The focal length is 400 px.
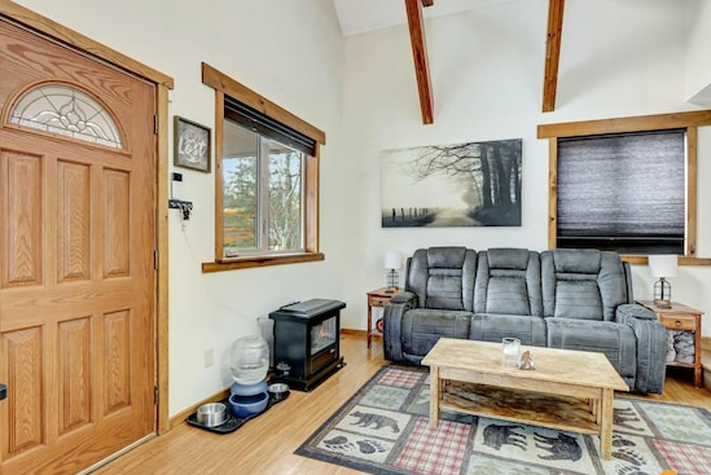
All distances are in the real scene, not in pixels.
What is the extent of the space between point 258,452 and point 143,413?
728 millimetres

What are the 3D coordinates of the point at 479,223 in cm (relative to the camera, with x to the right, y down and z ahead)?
(139, -16, 450)

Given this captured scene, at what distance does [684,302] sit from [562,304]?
47.8 inches

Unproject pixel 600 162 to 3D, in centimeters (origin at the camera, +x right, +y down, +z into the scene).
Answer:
(253, -78, 418)

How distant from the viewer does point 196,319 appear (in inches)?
106

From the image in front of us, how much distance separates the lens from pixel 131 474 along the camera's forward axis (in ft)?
6.59

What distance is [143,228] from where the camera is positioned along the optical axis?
2.31 meters

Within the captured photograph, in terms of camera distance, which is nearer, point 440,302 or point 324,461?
point 324,461

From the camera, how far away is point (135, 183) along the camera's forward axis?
225 cm

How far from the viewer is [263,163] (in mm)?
3731

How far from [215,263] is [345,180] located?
2584mm

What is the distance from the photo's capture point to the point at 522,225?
4404mm

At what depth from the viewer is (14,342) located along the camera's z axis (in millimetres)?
1727

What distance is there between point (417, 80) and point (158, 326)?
3525 millimetres

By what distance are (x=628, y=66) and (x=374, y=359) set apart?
12.9ft

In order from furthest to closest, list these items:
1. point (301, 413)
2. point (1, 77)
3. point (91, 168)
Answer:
point (301, 413), point (91, 168), point (1, 77)

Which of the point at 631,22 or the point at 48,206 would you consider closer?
the point at 48,206

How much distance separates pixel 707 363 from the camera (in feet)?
11.2

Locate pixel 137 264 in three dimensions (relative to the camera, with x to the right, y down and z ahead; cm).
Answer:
(-126, 16, 228)

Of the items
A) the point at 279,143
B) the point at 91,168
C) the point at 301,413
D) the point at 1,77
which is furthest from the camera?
the point at 279,143

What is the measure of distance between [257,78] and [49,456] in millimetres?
2892

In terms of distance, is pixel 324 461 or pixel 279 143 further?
pixel 279 143

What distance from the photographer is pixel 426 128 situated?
15.7 feet
